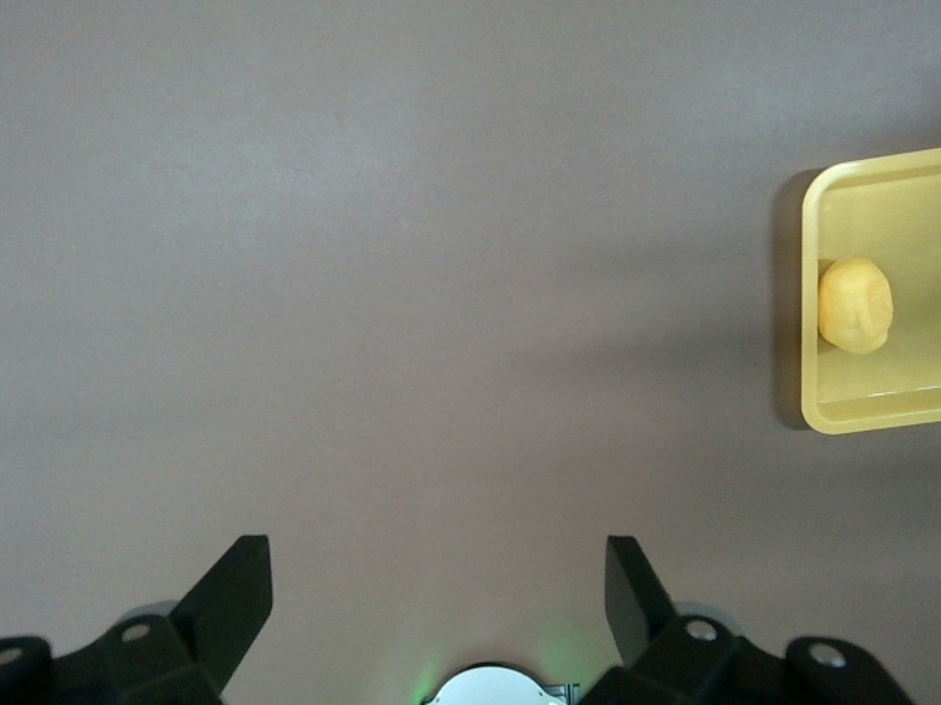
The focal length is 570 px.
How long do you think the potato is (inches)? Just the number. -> 3.5
